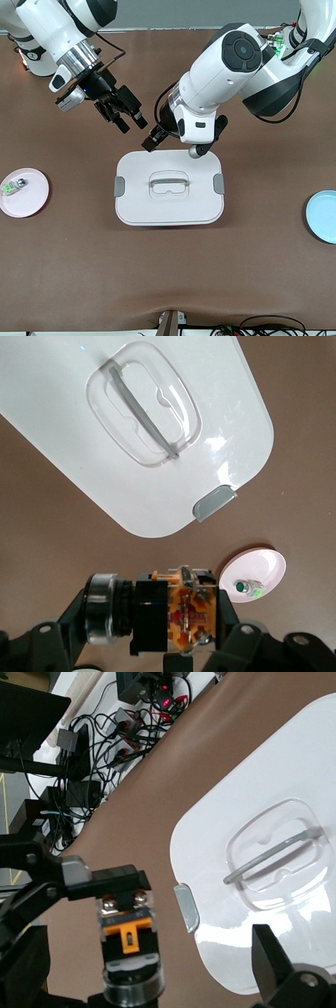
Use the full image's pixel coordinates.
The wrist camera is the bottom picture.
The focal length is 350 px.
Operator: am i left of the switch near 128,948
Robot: nope
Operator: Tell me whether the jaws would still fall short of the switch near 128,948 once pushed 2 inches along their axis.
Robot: nope
